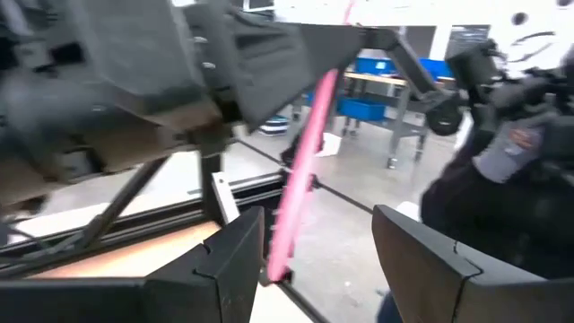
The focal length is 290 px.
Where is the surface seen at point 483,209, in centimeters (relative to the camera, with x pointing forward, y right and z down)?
(58.4, 39.5, 9.2)

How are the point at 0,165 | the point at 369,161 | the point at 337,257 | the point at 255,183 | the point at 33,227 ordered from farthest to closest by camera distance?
the point at 369,161 > the point at 337,257 > the point at 255,183 > the point at 33,227 > the point at 0,165

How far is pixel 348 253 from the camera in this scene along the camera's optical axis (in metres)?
1.911

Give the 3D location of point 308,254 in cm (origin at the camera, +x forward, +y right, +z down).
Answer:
(186.6, 12.0, 57.8)

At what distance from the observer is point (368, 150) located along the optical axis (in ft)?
13.506

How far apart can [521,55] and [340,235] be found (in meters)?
1.871

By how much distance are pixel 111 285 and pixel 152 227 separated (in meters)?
0.561

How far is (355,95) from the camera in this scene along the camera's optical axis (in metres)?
4.063

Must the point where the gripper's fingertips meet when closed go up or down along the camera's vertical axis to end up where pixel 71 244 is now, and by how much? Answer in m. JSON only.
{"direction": "down", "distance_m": 0.108}

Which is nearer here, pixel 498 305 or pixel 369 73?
pixel 498 305

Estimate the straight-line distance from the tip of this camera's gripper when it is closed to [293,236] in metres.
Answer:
0.040

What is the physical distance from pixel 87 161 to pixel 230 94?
2.61 inches

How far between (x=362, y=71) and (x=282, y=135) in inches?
57.97

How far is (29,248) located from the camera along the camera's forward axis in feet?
1.452

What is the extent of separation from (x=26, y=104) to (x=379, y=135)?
5.119 meters

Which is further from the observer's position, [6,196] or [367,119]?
[367,119]

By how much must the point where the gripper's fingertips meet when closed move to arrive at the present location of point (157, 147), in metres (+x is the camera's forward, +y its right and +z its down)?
(0.018, -0.068, -0.026)

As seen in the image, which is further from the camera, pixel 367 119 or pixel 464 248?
pixel 367 119

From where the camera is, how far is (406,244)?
0.080m

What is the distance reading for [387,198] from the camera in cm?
273.4

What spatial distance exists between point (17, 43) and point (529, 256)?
80.8 centimetres

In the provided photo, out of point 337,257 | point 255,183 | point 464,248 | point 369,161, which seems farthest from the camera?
point 369,161

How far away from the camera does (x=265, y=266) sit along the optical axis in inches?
19.29

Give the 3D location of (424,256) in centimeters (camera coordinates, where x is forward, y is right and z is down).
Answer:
(7.2, 3.4, 2.3)

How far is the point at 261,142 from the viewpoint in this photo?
406.8cm

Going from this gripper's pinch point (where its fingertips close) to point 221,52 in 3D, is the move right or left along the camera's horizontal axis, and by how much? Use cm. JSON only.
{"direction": "left", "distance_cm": 3.6}

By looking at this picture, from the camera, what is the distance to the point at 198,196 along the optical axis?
0.649m
